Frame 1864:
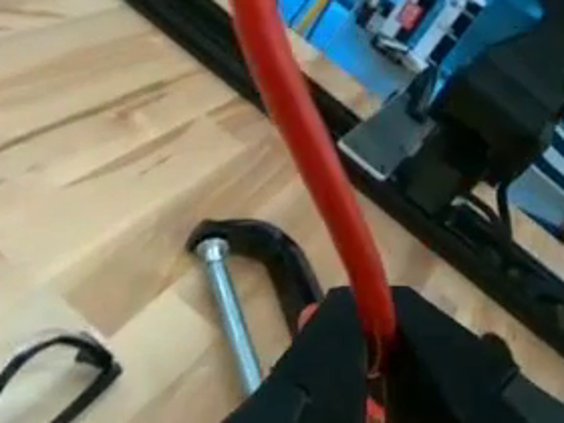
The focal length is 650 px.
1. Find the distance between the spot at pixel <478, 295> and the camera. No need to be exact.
approx. 53 centimeters
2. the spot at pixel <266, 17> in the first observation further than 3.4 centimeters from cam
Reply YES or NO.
YES
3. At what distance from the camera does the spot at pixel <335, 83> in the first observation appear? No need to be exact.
approx. 66 centimeters
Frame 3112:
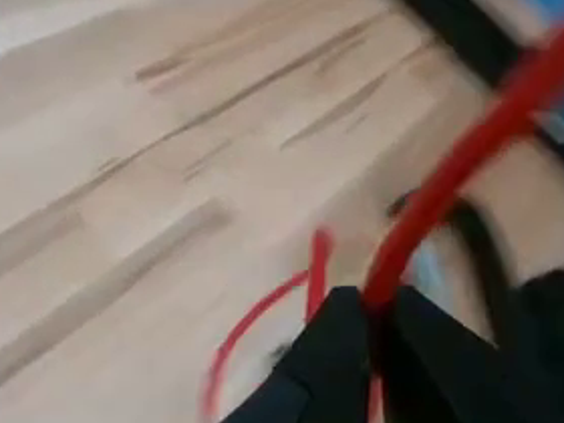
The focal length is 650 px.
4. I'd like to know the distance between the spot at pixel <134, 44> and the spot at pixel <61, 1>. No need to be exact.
approx. 5 centimeters
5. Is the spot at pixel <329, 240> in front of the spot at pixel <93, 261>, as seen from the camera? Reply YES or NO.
NO
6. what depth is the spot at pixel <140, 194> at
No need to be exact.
approx. 34 centimeters
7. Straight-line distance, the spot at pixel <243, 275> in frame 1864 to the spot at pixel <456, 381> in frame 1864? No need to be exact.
approx. 34 centimeters
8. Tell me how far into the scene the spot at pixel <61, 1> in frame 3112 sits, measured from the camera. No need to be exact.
approx. 39 centimeters
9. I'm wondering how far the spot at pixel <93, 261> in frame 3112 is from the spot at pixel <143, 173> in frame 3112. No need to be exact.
approx. 6 centimeters
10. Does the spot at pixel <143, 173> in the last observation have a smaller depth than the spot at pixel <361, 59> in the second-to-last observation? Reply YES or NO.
YES
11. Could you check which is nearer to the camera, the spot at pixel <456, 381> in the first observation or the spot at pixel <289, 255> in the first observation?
the spot at pixel <456, 381> in the first observation
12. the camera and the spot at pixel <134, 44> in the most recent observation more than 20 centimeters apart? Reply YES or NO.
YES
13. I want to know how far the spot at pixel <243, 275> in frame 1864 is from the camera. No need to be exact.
approx. 41 centimeters
